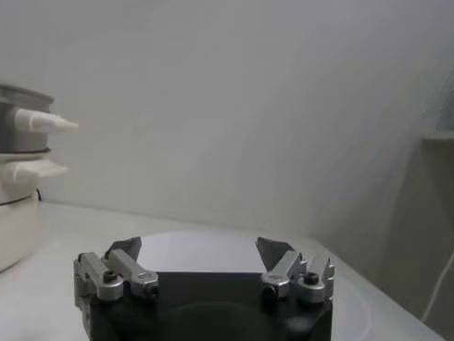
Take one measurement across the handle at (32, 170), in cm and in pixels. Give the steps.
Real size ≈ 8.3 cm
Endpoints: (1, 173), (68, 168)
Size in the image = √((68 - 1)² + (173 - 168)²) = 67 px
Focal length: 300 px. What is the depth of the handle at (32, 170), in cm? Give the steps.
Depth = focal length · real size / size in the image = 300 · 8.3 / 67 = 37.2 cm
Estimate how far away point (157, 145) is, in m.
0.707
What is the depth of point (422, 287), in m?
0.790
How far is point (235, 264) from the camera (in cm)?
49.6
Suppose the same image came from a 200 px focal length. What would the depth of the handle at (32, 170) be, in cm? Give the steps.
Depth = focal length · real size / size in the image = 200 · 8.3 / 67 = 24.8 cm
